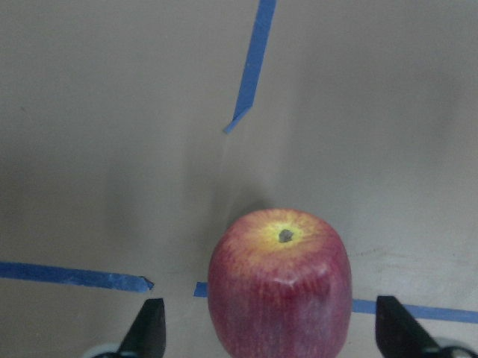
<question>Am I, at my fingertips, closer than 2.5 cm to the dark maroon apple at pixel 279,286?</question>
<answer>Yes</answer>
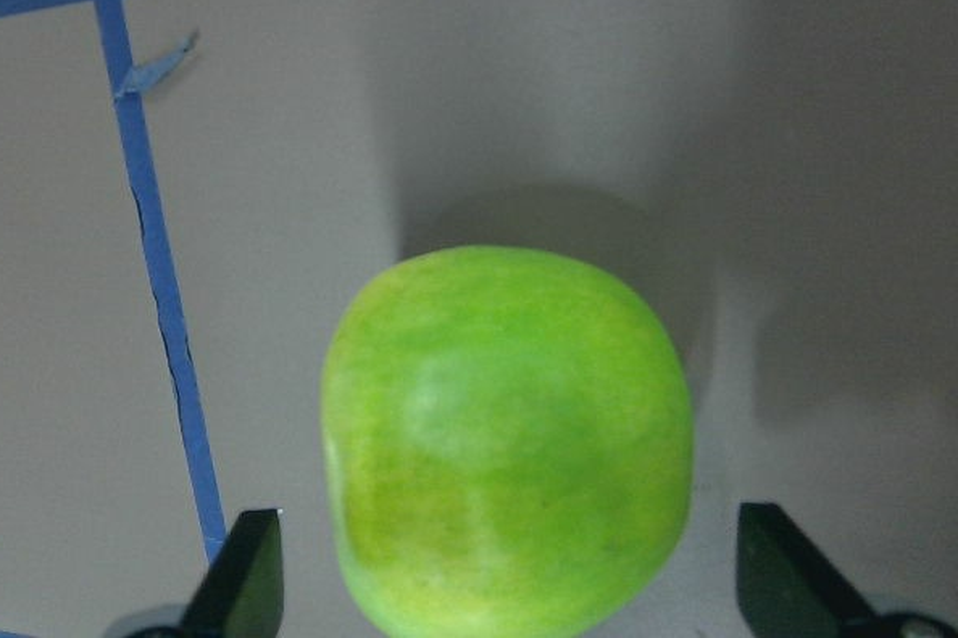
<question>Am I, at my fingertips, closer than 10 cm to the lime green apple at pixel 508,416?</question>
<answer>Yes</answer>
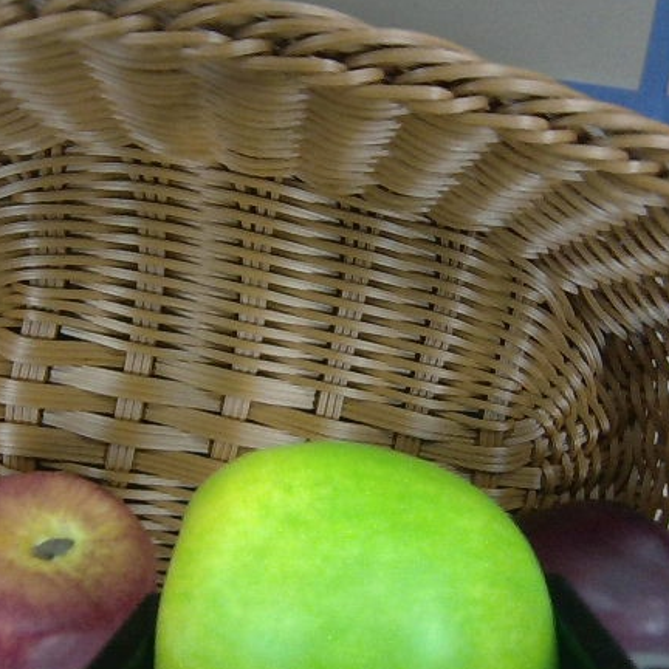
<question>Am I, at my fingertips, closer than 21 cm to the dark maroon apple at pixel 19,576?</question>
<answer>Yes</answer>
